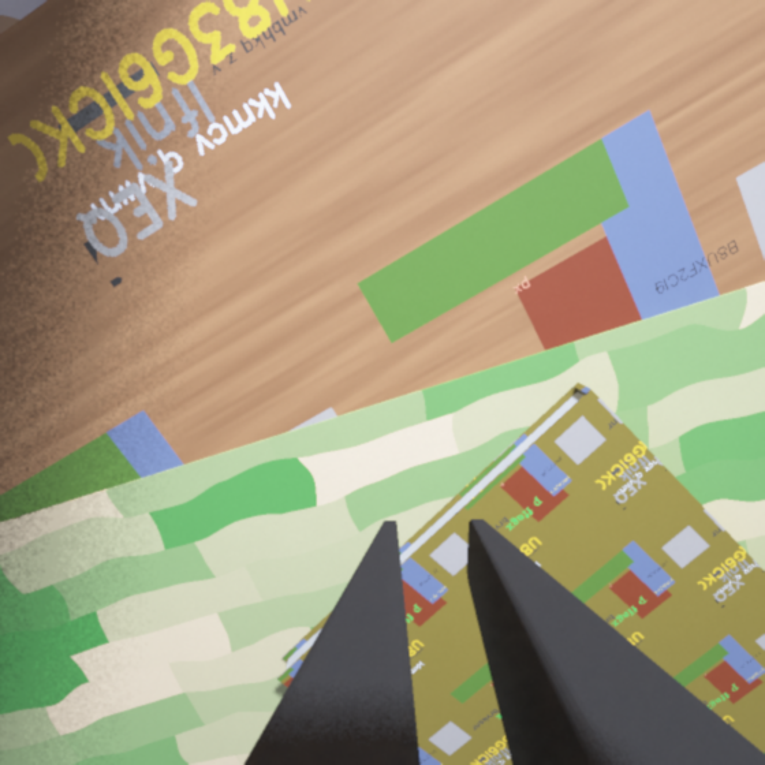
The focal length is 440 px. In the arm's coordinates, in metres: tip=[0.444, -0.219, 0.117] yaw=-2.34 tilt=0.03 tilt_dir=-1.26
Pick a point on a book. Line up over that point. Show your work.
Book: pixel (600, 553)
Going straight down, the gripper lands at: (405, 428)
Offset right in the picture ≈ 0.069 m
Offset up in the picture ≈ -0.044 m
Picture right, in the arm's axes = (cos(yaw), sin(yaw)) = (cos(-2.34), sin(-2.34)) = (-0.696, -0.718)
Picture up, in the arm's axes = (-sin(yaw), cos(yaw)) = (0.718, -0.696)
Move = offset right × picture right + offset up × picture up = 0.069 × (-0.696, -0.718) + (-0.044) × (0.718, -0.696) = (-0.080, -0.019) m
New position = tip + move = (0.444, -0.219) + (-0.080, -0.019) = (0.364, -0.238) m
Length of the move = √((-0.080)² + (-0.019)²) = 0.082 m
Lined up before the move (within 0.02 m)? 0.082 ≥ 0.02, so no
